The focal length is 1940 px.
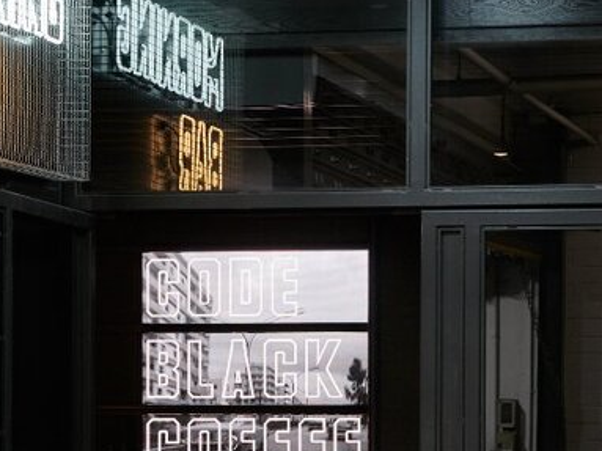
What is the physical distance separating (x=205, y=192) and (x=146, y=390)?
3604mm

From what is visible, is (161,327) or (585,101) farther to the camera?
(161,327)

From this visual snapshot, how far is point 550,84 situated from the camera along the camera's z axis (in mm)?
5789

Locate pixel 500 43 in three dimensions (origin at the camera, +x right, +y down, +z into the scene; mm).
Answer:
(604, -552, 5846)

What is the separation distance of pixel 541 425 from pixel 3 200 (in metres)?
1.71

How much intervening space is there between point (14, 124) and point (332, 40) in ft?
3.32

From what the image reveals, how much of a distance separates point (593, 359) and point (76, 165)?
1.69m

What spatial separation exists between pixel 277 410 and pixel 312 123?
360cm

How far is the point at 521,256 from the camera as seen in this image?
5.78 m

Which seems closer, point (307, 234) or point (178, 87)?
point (178, 87)

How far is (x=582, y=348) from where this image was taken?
5.69m

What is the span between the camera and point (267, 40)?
19.8 feet

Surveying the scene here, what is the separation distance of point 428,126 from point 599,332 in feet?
2.65

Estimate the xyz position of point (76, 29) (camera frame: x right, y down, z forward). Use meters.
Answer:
(-0.69, -0.60, 6.02)

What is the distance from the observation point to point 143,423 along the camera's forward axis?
31.2ft

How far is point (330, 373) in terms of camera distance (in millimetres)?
9389

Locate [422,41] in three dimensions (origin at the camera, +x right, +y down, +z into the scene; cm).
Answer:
(37, -56, 586)

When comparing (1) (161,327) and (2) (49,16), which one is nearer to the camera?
(2) (49,16)

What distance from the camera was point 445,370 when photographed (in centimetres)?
580

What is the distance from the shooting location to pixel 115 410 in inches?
376

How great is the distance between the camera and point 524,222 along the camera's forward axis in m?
5.76
